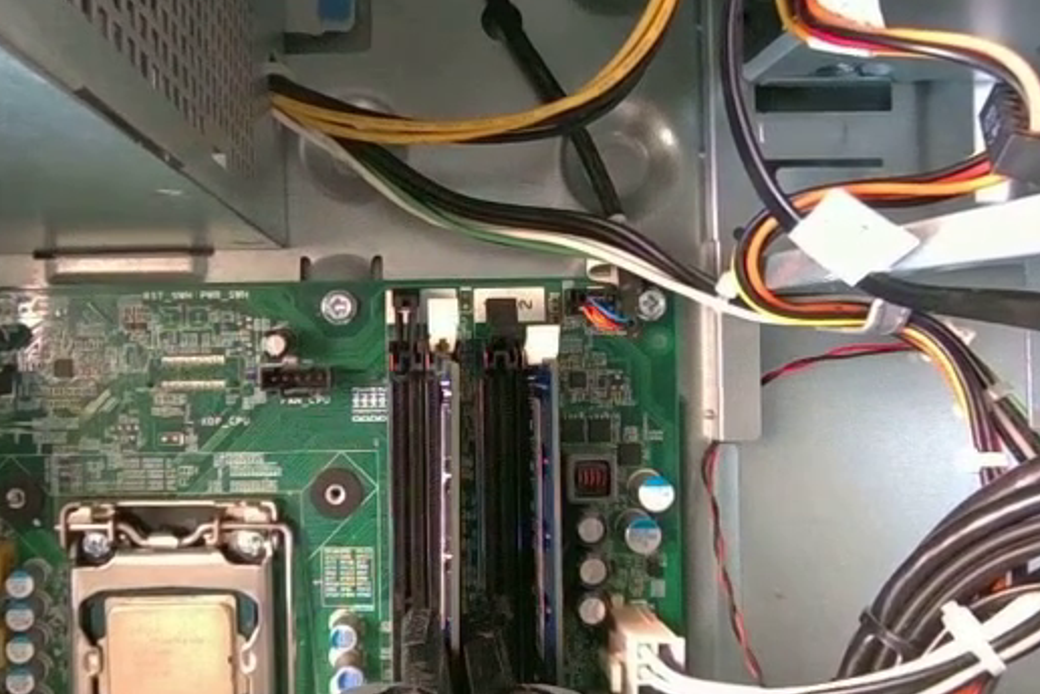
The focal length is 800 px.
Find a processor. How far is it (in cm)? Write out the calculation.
Position in the image: (176, 664)
Edges: (101, 666), (234, 666)
Size in the image = 234 - 101 = 133 px
True size: about 3.0 cm
Distance from the camera = focal length * true size / size in the image = 800 * 3.0 / 133 = 18.0 cm
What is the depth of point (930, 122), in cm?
19.1
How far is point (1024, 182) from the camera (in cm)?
11.1
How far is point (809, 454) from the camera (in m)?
0.20
